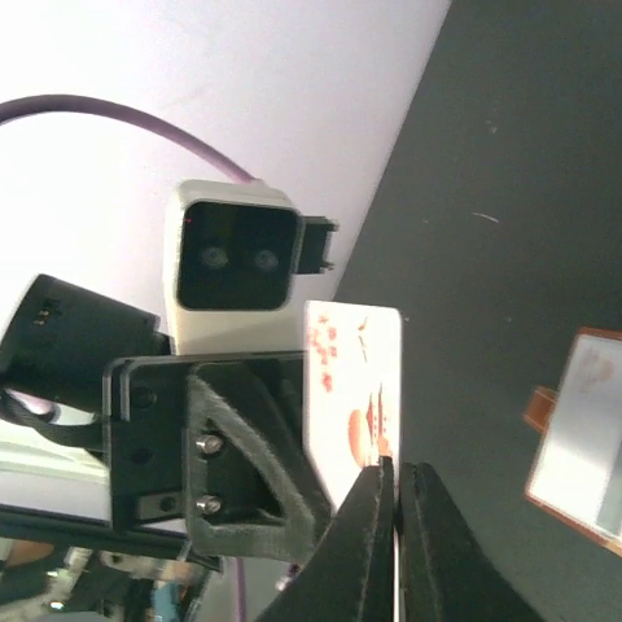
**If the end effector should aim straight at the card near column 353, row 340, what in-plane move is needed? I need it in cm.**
Roughly 1.1 cm to the left and 1.0 cm up.

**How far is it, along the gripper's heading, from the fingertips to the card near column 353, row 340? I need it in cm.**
4.0 cm from the fingertips.

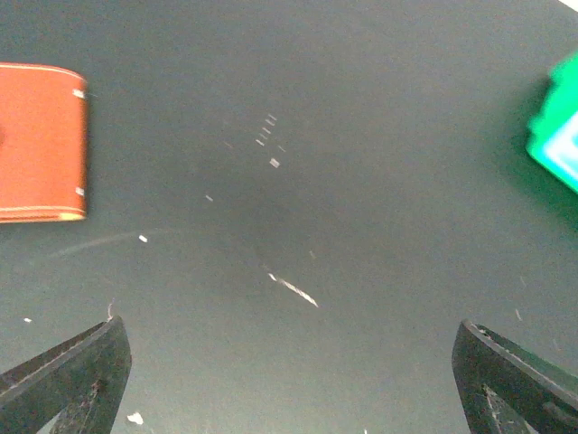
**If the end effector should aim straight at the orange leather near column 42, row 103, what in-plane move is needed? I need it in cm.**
Roughly 17.3 cm to the left and 3.9 cm up.

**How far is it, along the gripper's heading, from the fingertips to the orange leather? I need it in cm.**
17.7 cm from the fingertips.

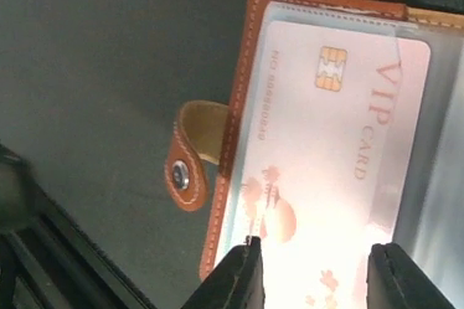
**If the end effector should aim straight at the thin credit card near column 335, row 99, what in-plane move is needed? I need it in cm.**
Roughly 0.6 cm to the right and 1.5 cm up.

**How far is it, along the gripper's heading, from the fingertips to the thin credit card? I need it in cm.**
4.6 cm from the fingertips.

